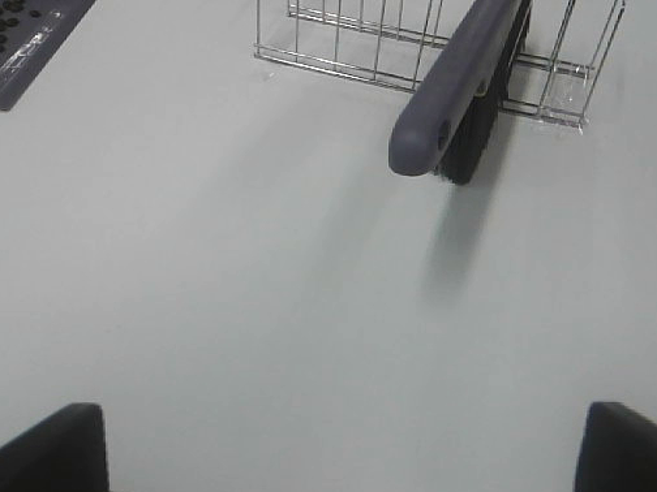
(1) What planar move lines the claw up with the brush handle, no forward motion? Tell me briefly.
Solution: 7.4 cm right and 5.1 cm up, roughly.
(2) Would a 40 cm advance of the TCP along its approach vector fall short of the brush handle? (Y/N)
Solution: N
